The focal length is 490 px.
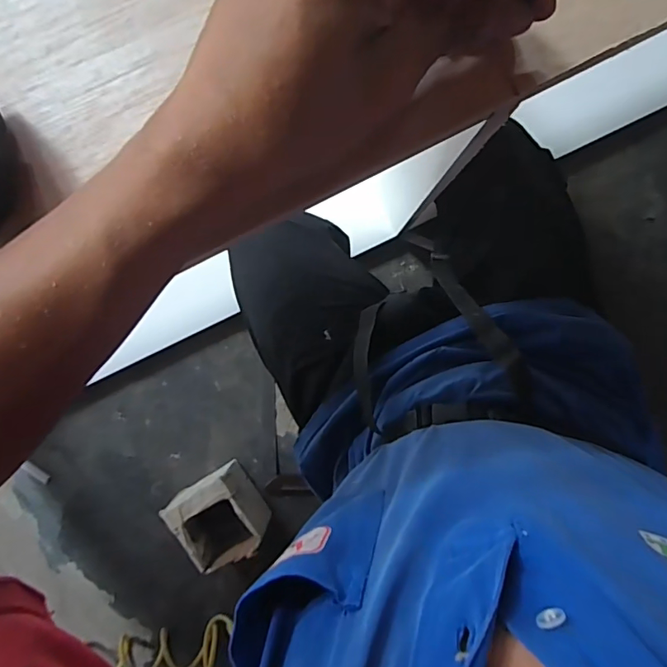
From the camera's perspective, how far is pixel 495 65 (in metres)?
0.203

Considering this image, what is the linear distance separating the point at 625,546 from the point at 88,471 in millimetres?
891

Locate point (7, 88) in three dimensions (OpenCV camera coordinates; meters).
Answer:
(-0.144, -0.108, 0.215)

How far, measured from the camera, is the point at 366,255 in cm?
81.0

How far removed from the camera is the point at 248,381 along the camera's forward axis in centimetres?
85.1

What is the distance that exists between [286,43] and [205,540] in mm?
829

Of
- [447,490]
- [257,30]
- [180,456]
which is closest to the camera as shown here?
[257,30]

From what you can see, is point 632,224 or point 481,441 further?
point 632,224

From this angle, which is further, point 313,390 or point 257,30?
point 313,390

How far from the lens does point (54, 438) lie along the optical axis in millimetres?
853

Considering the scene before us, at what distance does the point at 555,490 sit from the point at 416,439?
0.463 feet

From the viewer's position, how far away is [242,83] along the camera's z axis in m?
0.150

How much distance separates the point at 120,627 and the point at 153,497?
260 mm

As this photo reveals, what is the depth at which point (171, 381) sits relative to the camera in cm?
85.2

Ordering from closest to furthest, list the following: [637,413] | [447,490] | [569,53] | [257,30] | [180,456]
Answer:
[257,30] < [569,53] < [447,490] < [637,413] < [180,456]

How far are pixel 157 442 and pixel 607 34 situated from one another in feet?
2.801

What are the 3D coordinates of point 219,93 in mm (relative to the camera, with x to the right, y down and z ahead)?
(-36, -76, 154)

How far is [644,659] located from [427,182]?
670 mm

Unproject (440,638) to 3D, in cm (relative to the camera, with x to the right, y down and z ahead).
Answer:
(4.5, 12.7, 20.3)

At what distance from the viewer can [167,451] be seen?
87.0 cm

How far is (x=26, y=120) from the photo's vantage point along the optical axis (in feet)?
0.710

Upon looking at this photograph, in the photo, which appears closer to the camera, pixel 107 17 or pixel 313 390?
pixel 107 17

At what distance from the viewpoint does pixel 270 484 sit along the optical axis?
0.859m
